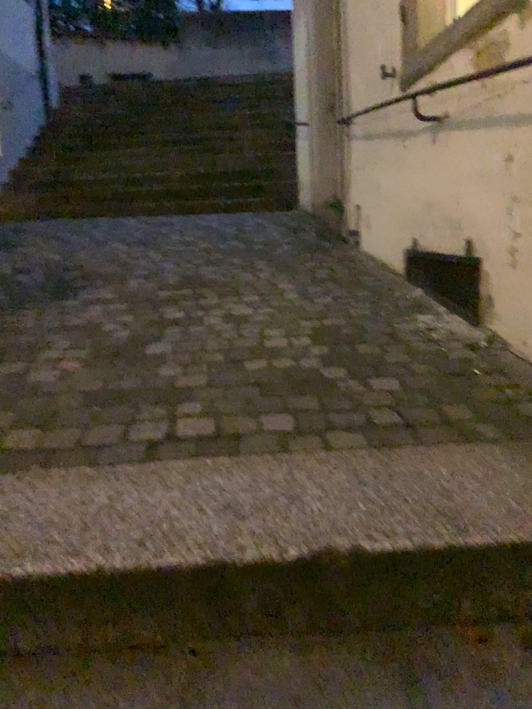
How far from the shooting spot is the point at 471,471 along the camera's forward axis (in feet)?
3.99

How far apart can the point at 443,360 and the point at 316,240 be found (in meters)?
2.48

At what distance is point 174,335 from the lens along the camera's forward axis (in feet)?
7.18

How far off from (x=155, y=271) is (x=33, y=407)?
5.95ft

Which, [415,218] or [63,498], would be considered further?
[415,218]

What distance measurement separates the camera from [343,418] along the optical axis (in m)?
1.47

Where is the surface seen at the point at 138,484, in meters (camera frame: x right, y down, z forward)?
(-0.26, 0.29, 1.23)

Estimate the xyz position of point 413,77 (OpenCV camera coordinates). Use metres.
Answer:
(0.65, -1.18, 2.57)

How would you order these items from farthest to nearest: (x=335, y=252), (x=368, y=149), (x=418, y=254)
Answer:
(x=335, y=252), (x=368, y=149), (x=418, y=254)

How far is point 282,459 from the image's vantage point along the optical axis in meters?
1.31

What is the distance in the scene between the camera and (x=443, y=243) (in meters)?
2.32

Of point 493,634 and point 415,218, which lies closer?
point 493,634

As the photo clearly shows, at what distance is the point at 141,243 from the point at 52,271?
89cm

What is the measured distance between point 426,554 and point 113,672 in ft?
1.81

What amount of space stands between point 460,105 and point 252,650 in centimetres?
194

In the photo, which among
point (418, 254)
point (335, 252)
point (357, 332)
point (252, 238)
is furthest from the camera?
point (252, 238)

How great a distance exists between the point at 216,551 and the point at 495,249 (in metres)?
1.40

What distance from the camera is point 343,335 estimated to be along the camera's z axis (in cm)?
212

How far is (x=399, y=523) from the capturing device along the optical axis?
103 centimetres

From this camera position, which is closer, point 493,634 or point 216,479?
point 493,634

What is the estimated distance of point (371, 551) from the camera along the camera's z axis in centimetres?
99

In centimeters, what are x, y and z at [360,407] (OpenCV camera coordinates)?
(25, 16, 154)

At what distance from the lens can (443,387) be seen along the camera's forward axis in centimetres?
165
